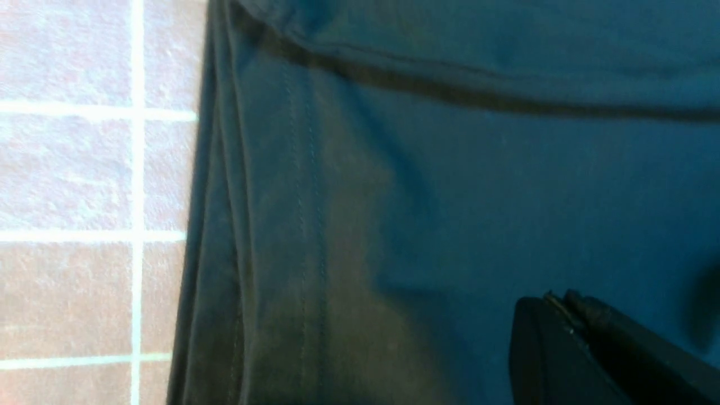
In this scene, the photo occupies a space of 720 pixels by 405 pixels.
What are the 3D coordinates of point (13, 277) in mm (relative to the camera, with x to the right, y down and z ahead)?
(-108, 21, 158)

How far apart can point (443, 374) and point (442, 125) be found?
9.4 centimetres

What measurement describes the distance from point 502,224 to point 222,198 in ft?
0.35

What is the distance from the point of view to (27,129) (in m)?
0.16

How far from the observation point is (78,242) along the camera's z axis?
0.534 ft

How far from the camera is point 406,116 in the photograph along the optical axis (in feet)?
0.63

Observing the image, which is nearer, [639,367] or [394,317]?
[639,367]

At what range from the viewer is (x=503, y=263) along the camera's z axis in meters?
0.20

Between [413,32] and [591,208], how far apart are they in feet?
0.33

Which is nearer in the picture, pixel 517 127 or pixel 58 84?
pixel 58 84

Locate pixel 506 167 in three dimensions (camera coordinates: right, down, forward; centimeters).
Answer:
(5.7, -1.6, 19.9)

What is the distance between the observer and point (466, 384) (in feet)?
0.63

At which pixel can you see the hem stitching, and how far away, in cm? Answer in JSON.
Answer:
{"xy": [309, 225], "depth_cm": 18.0}

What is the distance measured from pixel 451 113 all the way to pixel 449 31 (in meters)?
0.03

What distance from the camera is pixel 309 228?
180mm

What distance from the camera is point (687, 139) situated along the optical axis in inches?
8.44

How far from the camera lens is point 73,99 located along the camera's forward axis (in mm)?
161

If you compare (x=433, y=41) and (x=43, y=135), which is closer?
(x=43, y=135)
